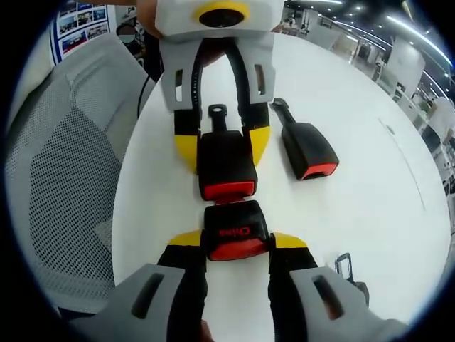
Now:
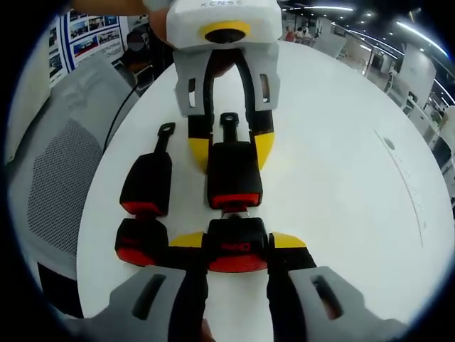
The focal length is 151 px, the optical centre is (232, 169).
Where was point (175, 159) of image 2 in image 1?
hidden
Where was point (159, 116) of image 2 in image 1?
hidden
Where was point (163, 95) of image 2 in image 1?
hidden
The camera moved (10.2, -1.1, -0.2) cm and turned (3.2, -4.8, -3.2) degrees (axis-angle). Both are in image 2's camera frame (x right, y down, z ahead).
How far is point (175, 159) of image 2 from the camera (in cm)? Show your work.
Same point in image 1: hidden, so can't triangulate
Depth by eye: about 19.0 cm
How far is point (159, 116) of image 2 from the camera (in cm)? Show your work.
Same point in image 1: hidden, so can't triangulate
Depth by eye: about 25.3 cm
